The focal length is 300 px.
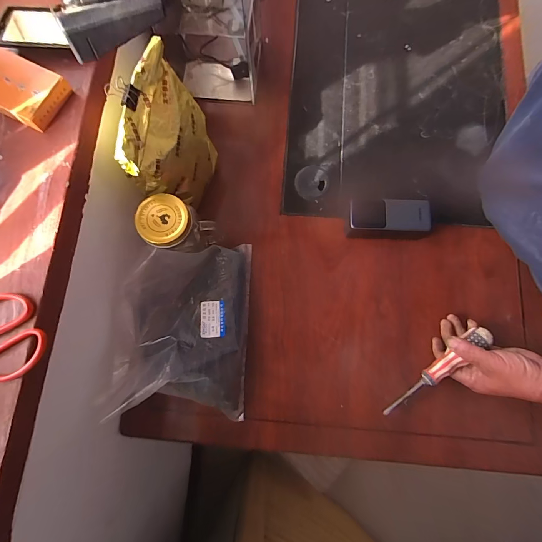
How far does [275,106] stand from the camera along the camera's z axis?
588mm

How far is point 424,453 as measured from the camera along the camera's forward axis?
454 millimetres

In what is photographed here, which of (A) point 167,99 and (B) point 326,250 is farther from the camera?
(B) point 326,250

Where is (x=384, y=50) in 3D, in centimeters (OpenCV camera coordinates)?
(21.9, -42.6, 58.7)

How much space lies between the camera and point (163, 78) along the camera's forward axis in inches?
15.01

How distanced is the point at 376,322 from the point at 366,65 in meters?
0.49

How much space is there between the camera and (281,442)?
46.2 centimetres

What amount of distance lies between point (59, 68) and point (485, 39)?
73.1cm

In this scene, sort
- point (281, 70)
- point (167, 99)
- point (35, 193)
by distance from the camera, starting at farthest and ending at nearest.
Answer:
point (281, 70) → point (167, 99) → point (35, 193)

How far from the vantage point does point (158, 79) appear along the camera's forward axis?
1.237ft

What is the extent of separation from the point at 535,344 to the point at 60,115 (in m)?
0.73

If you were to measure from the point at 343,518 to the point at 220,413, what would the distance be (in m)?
0.81

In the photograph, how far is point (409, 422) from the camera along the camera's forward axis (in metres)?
0.47

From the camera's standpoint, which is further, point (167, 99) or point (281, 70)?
point (281, 70)

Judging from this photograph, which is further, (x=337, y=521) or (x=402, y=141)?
(x=337, y=521)

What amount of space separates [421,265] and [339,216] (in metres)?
0.16

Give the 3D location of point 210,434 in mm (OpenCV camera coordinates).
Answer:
(-93, 248, 463)

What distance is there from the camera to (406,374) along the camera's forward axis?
47.2 cm

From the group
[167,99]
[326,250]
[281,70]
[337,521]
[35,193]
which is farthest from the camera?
[337,521]

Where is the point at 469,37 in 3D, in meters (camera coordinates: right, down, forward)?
(0.385, -0.454, 0.590)

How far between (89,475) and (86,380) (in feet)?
1.07

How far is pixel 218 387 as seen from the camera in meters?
0.42

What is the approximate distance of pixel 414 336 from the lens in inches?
19.04
